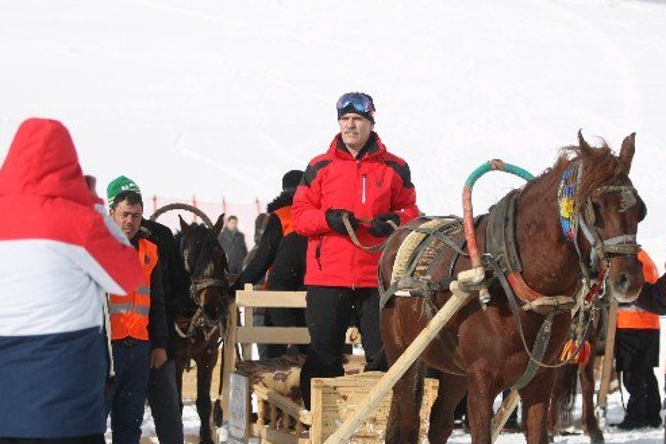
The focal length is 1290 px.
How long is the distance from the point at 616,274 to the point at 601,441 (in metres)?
6.44

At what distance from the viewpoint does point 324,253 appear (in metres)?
8.33

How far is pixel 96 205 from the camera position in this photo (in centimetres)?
462

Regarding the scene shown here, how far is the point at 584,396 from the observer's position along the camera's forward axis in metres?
12.1

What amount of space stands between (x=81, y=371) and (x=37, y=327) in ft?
0.72

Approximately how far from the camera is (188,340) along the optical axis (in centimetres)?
1072

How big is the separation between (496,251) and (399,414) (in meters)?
1.76

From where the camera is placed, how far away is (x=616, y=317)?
13.2 metres

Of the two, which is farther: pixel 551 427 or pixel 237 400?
pixel 551 427

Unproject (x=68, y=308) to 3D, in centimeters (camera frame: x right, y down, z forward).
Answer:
(-89, 29, 436)

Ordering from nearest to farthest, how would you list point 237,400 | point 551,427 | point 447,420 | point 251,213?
1. point 447,420
2. point 237,400
3. point 551,427
4. point 251,213

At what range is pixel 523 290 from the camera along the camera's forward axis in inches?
253

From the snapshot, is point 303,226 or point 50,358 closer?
point 50,358

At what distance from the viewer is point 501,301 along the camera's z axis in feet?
21.9

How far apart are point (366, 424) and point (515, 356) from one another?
2070mm

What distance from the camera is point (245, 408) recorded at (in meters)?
9.38

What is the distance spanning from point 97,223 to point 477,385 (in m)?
2.87

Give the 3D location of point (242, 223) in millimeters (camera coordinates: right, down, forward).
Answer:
(-1925, 29, 27544)

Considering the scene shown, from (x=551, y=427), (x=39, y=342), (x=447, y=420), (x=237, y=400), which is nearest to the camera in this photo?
(x=39, y=342)

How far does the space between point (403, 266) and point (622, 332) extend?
250 inches

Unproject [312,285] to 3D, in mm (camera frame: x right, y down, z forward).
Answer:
(-131, 410, 8354)

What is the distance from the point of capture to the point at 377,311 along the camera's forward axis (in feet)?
27.6

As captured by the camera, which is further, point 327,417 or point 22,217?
point 327,417
